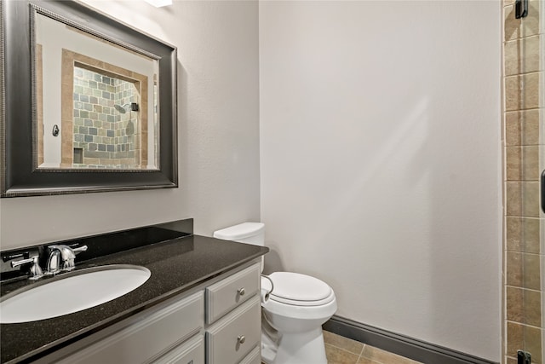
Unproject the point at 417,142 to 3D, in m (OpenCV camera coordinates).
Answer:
(0.88, -0.24, 1.65)

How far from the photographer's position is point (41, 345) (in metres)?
0.56

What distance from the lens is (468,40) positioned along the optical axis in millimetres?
1500

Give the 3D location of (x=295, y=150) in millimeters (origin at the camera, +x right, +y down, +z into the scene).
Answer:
(174, -243, 2088)

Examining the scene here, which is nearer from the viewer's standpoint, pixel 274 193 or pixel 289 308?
pixel 289 308

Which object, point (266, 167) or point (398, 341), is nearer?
point (398, 341)

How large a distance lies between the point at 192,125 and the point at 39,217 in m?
0.86

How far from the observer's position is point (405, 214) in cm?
169

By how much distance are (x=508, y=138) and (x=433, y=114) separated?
422mm

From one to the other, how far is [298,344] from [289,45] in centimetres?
208

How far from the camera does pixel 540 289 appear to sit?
112 cm

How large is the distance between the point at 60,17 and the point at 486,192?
2143 mm

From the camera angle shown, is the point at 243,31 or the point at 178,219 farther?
the point at 243,31

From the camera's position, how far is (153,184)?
1.37 m

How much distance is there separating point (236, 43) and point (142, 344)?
1922mm

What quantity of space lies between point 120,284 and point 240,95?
1478mm

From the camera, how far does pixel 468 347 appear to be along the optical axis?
60.2 inches

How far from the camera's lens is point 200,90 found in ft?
5.47

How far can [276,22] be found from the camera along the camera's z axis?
2.16m

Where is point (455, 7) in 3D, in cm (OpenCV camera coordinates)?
(103, -98, 153)

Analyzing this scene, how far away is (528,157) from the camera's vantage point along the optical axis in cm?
117
